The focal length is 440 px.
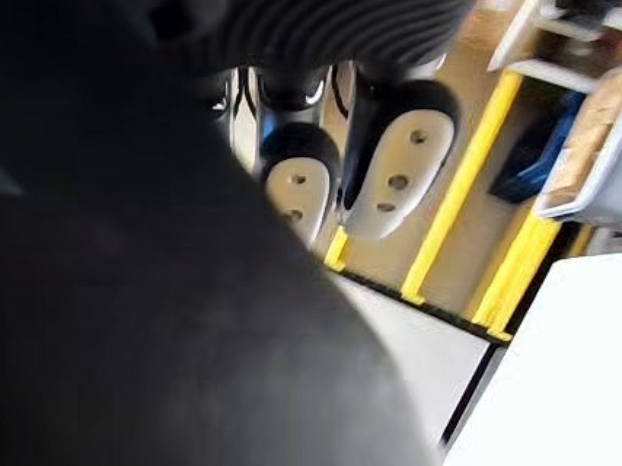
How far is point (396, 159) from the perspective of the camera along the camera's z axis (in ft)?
0.359

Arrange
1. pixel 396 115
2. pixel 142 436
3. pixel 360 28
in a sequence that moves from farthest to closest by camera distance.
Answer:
1. pixel 396 115
2. pixel 360 28
3. pixel 142 436

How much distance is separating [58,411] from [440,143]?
96mm

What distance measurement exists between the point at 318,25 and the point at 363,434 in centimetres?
6.1

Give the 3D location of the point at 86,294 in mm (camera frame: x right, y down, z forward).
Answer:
(-25, 7, 46)

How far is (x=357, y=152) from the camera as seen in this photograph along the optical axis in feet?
0.362

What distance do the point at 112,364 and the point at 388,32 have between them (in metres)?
0.066

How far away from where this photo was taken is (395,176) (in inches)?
4.47

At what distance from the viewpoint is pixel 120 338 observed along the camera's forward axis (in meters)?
0.046

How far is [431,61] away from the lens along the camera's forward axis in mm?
91

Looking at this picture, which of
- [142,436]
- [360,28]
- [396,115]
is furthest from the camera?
[396,115]

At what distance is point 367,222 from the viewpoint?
5.13 inches

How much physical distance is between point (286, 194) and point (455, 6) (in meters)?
0.051

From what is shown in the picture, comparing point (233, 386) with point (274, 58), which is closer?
point (233, 386)

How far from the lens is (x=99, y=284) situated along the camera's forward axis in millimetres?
47

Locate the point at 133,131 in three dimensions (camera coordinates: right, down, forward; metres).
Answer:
(-0.021, -0.012, 0.051)

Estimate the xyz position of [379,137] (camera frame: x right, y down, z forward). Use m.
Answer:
(0.015, -0.021, 0.105)

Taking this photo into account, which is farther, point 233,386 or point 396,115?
point 396,115

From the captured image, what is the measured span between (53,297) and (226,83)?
0.150ft

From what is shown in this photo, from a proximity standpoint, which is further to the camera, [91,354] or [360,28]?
[360,28]

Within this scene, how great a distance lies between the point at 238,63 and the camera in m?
0.073

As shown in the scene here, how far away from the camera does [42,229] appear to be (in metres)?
0.047
